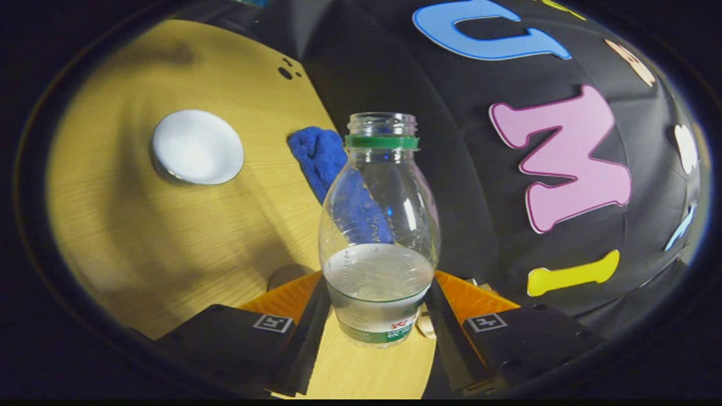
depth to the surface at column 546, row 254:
0.469 m.
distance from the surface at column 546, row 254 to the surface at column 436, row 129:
0.533 m.
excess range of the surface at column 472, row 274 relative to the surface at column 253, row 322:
0.539 m.
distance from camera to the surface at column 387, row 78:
0.403 m.
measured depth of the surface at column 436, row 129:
0.460 m.
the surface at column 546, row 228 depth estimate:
0.444 m.
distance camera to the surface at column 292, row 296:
0.105 m.
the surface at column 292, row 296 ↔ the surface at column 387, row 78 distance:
0.478 m.
